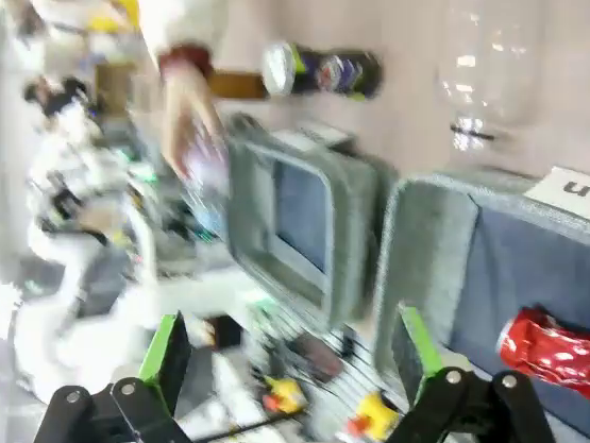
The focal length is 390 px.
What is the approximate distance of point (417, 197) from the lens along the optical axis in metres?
0.332

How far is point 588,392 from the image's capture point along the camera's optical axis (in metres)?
0.217

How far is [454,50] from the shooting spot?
1.114 ft

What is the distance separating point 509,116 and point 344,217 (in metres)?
0.196

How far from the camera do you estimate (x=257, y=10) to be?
2.155 ft

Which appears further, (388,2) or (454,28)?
(388,2)

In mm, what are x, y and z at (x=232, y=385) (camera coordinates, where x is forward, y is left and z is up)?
(1154, 198, -527)

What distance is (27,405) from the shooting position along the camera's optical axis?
2.457 m

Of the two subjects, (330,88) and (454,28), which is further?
(330,88)

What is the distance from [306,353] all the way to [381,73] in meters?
0.560

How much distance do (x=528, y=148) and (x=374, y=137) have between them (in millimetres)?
202

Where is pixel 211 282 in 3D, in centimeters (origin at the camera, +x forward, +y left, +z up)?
(98.3, 21.9, -15.9)

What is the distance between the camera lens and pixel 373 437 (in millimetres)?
642

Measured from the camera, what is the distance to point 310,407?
91.5 cm

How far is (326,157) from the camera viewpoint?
43.1cm

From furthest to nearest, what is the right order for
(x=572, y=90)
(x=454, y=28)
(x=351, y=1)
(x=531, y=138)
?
(x=351, y=1) > (x=454, y=28) > (x=531, y=138) > (x=572, y=90)

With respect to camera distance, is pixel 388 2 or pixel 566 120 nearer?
pixel 566 120

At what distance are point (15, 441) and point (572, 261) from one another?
11.473ft

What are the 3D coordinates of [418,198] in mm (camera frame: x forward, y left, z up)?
(333, -110, 21)

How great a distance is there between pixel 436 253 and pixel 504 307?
0.091 meters

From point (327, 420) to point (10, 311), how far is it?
13.366 feet

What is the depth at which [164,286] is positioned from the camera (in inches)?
35.69

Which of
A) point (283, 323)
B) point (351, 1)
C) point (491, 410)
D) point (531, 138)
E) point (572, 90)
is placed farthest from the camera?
point (283, 323)
